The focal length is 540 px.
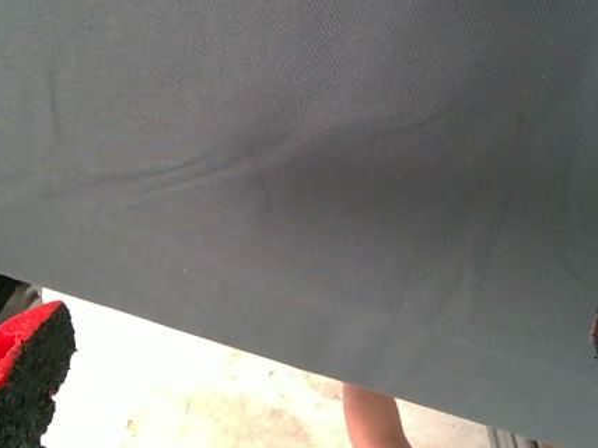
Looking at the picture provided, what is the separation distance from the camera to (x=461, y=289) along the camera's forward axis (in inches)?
8.50

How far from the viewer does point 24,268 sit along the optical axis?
0.221m

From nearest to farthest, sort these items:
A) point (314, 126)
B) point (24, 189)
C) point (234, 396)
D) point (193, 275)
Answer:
1. point (314, 126)
2. point (24, 189)
3. point (193, 275)
4. point (234, 396)

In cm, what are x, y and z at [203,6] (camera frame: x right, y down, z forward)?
(-2.7, -6.3, 15.1)

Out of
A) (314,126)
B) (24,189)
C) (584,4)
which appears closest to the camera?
(584,4)

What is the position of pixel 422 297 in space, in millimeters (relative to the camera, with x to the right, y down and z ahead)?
(49, 29, 220)

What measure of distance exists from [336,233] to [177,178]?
61 mm

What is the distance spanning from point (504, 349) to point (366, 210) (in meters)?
0.097

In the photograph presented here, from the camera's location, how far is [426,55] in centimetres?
15.7

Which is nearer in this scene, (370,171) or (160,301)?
(370,171)

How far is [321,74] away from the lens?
163mm

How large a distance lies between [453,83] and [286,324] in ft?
0.405

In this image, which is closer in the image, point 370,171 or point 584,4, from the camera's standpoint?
point 584,4

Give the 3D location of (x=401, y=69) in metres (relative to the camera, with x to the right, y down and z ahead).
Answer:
(0.031, -0.046, 0.160)

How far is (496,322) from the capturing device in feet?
0.744

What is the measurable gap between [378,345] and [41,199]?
5.91 inches

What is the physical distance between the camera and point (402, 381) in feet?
0.837

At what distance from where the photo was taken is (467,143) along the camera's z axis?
17.5 cm

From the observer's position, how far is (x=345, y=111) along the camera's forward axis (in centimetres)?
17.0

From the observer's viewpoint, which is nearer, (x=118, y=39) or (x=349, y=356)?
(x=118, y=39)

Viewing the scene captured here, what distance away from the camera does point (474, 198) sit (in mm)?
188

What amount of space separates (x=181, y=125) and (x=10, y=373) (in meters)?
0.113

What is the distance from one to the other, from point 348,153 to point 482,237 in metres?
0.061
